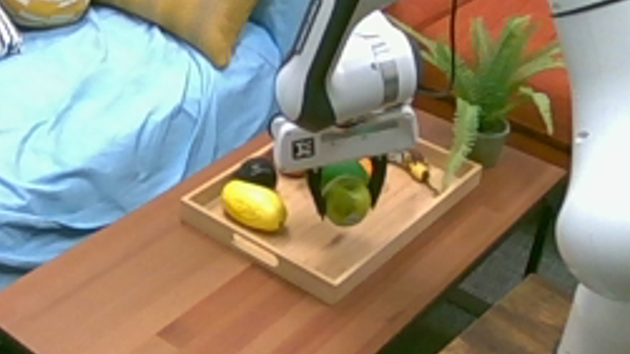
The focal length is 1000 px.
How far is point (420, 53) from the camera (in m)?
1.204
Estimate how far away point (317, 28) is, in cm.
111.8
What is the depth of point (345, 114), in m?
1.183
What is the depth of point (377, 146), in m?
1.379
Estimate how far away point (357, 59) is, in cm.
118.2
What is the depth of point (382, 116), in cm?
134.1
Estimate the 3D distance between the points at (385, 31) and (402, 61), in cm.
4.6
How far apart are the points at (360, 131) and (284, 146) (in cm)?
10.6
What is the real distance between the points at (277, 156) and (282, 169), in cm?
2.1
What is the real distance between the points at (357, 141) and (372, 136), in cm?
2.2
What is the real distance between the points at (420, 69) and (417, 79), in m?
0.013
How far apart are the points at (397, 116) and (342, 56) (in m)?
0.271
